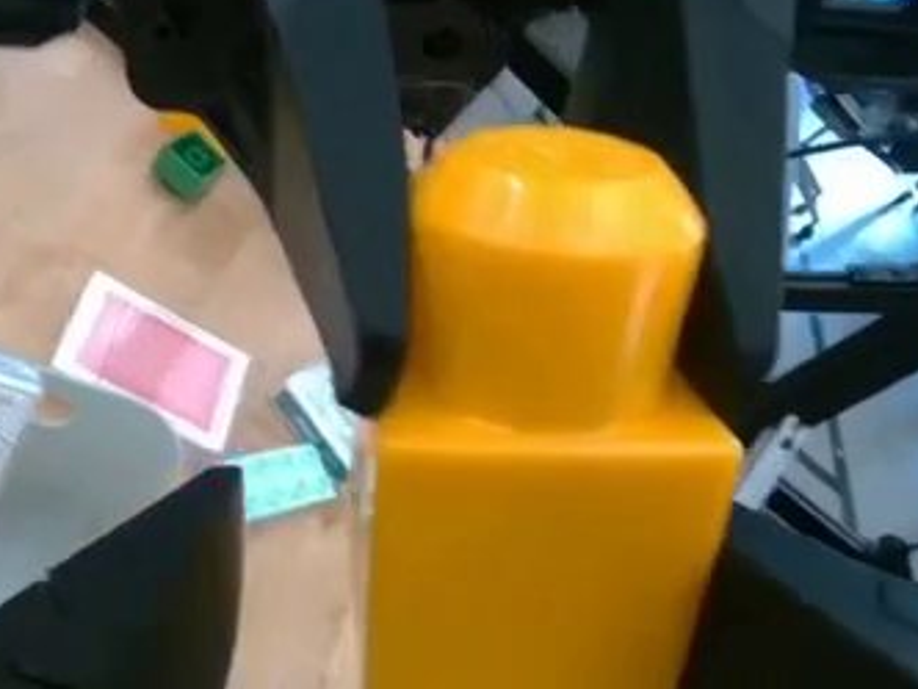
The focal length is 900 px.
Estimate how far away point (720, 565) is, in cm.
8.1
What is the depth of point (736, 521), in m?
0.09
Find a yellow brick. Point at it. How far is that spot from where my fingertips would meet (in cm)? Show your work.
Where the fingertips would meet: at (424, 492), depth ~ 11.0 cm
Yellow brick: at (546, 444), depth ~ 7.6 cm
Ahead = object depth - fingertip depth = 7.6 - 11.0 = -3.4 cm
Right of the fingertips ~ 0.7 cm
Down from the fingertips ~ -1.0 cm
Distance = sqrt(ahead**2 + right**2 + down**2) = sqrt((-3.4)**2 + 0.7**2 + (-1.0)**2) = 3.6 cm
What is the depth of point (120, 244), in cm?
49.0
